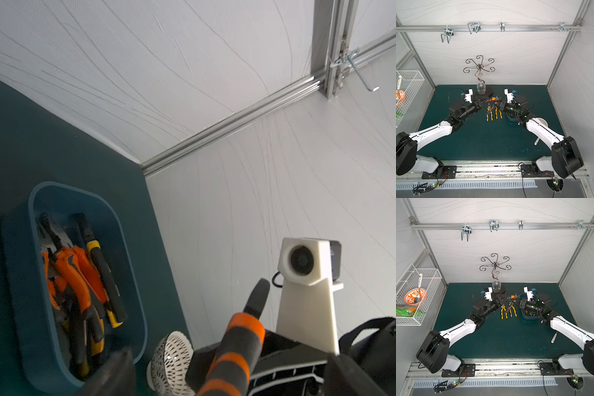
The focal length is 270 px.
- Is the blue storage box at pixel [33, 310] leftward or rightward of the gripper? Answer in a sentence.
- In the photo, the blue storage box at pixel [33, 310] is found to the left of the gripper.
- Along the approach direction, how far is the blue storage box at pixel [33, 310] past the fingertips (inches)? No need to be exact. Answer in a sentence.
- Along the tool axis, the blue storage box at pixel [33, 310] sits beyond the tool tip by 6 inches.
